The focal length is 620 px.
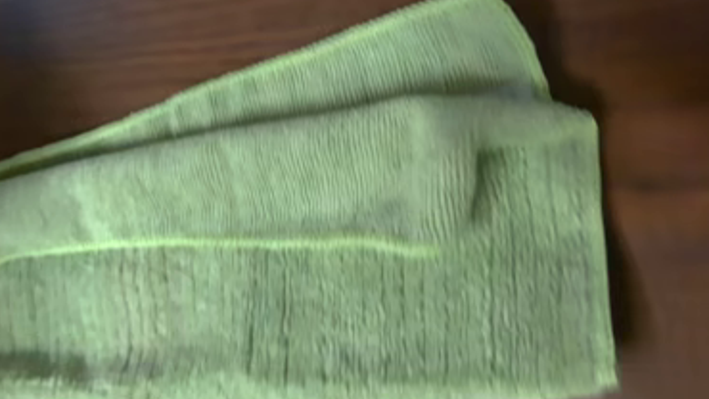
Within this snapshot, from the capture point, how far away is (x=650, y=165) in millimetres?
198

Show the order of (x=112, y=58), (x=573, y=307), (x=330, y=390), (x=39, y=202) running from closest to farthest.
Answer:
(x=573, y=307), (x=330, y=390), (x=39, y=202), (x=112, y=58)

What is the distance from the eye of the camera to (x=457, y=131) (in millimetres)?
199

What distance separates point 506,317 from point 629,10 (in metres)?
0.104

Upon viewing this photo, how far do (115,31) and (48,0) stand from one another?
0.052 m

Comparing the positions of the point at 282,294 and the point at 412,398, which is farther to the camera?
the point at 282,294

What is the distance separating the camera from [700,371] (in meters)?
0.186

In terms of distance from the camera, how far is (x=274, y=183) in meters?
0.228

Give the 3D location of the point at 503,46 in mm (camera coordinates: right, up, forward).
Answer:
(48, 49, 211)

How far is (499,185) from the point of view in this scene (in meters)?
0.207

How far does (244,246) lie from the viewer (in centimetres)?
23.5

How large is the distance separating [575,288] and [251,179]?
0.117 meters

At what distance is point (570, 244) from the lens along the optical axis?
19.8 centimetres

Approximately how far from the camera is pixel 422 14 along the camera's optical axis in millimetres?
220

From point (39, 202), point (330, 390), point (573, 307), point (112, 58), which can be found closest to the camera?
point (573, 307)

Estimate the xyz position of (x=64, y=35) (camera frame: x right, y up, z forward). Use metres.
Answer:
(-0.144, 0.081, 0.303)

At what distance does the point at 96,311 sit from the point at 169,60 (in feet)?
0.381

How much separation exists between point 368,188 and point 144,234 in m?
0.100

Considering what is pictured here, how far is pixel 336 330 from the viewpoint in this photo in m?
0.223

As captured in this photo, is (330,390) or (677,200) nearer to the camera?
(677,200)

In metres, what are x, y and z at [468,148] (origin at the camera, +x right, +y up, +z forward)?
(0.035, 0.015, 0.198)

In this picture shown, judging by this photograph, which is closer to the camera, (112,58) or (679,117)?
(679,117)

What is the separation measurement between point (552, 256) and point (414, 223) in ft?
0.146
